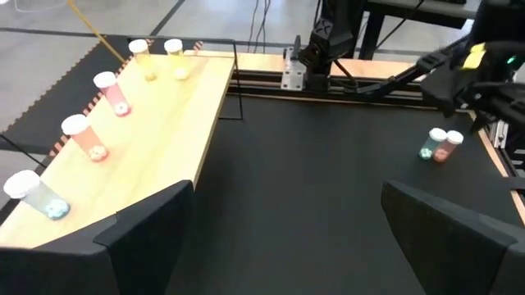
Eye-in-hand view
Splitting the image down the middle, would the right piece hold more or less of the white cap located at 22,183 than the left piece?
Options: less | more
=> less
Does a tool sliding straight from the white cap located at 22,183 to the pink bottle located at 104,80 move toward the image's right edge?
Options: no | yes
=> yes
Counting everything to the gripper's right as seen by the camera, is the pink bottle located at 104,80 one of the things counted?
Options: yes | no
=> no
